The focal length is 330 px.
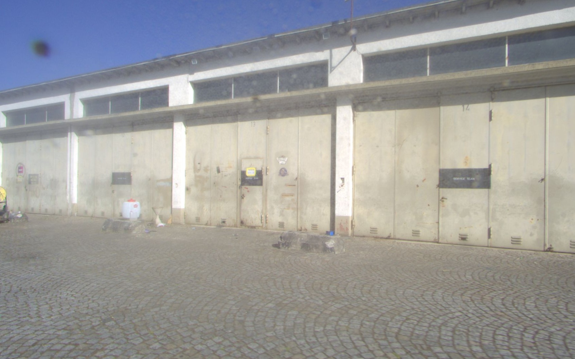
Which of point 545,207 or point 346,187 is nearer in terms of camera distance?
point 545,207

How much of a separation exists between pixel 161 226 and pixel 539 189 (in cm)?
1051

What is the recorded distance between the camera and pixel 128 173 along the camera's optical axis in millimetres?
13071

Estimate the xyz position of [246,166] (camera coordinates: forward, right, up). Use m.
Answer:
(10.67, -1.31, 0.42)

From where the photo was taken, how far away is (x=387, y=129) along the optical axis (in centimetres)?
875

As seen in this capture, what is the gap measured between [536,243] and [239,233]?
7350mm

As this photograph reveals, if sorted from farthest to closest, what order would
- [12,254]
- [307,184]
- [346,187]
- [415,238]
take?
[307,184] → [346,187] → [415,238] → [12,254]

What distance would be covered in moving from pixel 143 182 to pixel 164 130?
2.10m

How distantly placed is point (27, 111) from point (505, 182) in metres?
20.0

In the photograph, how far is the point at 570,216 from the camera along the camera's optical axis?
7035mm

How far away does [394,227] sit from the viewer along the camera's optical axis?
861cm

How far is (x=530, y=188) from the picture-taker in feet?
24.1

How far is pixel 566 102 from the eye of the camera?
7121 millimetres

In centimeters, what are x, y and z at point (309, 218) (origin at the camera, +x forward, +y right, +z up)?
(967, 64, -109)

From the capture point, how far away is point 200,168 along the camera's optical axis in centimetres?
1151

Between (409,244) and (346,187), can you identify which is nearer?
(409,244)

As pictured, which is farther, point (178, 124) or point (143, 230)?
point (178, 124)

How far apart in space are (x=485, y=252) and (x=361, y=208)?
10.0 ft

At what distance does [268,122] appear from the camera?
10.4 m

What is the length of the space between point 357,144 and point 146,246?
231 inches

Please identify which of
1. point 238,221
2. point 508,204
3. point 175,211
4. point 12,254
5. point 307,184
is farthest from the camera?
point 175,211

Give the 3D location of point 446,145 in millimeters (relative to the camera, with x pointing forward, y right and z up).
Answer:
(8131, 3907, 817)

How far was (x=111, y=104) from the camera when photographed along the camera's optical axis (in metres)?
13.6
